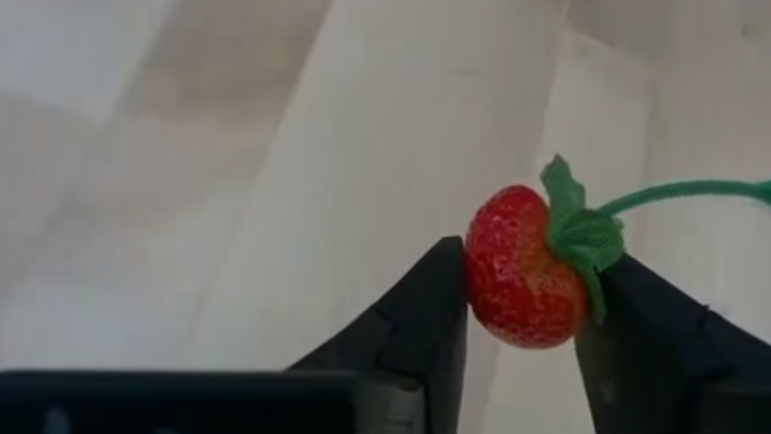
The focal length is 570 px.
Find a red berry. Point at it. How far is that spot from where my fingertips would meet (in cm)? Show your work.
Where the fingertips would meet: pixel (516, 262), depth ≈ 11.0 cm
Red berry: pixel (526, 295), depth ≈ 9.0 cm
Forward = object depth − fingertip depth = 9.0 − 11.0 = -2.0 cm
Right of the fingertips ≈ 0.0 cm
Down from the fingertips ≈ 0.2 cm
Straight-line distance = √(forward² + right² + down²) = √((-2.0)² + 0.0² + 0.2²) = 2.0 cm
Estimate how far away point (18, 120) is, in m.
0.167
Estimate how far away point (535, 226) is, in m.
0.094
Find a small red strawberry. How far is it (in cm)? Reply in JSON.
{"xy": [542, 247], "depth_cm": 9.3}
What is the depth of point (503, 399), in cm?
18.7
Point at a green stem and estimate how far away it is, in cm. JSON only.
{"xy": [770, 191], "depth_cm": 25.2}
